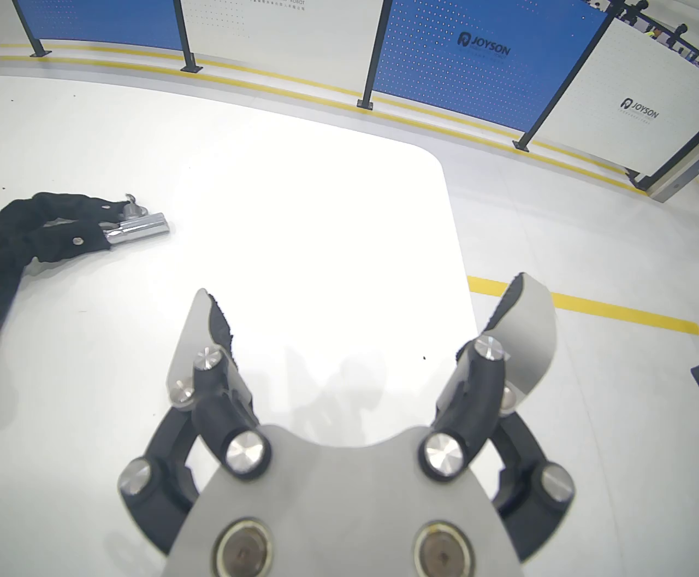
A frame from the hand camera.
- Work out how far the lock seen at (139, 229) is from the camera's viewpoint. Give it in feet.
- About 0.8 ft.
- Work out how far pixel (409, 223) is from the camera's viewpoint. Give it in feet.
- About 1.0 ft.
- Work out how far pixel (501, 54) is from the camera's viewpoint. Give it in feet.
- About 6.2 ft.
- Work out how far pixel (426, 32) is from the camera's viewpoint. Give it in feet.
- About 6.1 ft.
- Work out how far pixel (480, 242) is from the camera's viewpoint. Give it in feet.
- About 5.1 ft.
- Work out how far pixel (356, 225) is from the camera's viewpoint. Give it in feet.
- About 1.0 ft.
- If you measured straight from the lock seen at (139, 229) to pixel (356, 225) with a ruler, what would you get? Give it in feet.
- About 0.7 ft apart.
